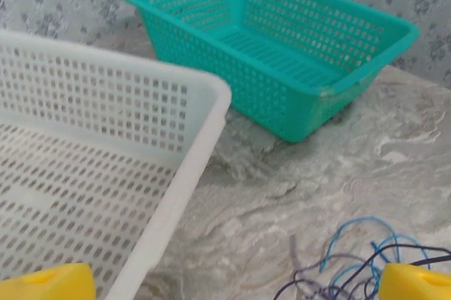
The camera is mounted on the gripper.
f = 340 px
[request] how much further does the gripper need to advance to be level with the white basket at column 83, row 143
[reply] ~29.1 cm
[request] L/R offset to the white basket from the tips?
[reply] left by 17.8 cm
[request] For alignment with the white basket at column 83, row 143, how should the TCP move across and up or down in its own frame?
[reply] left by 17.8 cm / down by 8.4 cm
